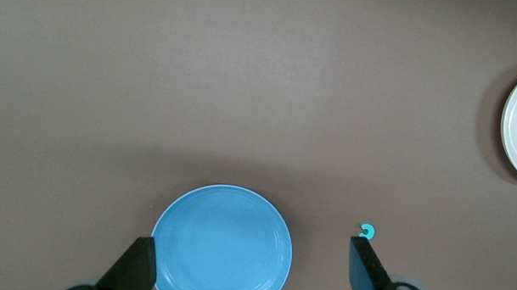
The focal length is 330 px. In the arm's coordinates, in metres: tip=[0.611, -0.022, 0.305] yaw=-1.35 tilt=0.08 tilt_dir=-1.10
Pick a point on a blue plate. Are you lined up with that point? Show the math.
Blue plate: at (223, 243)
Where the gripper would land: (250, 148)
Offset right in the image: about -0.042 m
Offset up in the image: about -0.137 m
Image right, in the arm's axes = (cos(yaw), sin(yaw)) = (cos(-1.35), sin(-1.35)) = (0.219, -0.976)
Image up, in the arm's axes = (-sin(yaw), cos(yaw)) = (0.976, 0.219)
Move = offset right * image right + offset up * image up = -0.042 * (0.219, -0.976) + (-0.137) * (0.976, 0.219) = (-0.143, 0.011) m
Goal = tip + move = (0.611, -0.022) + (-0.143, 0.011) = (0.468, -0.011) m
Distance to move = sqrt((-0.143)^2 + 0.011^2) = 0.143 m
Lined up (within 0.02 m)? 0.143 >= 0.02, so no
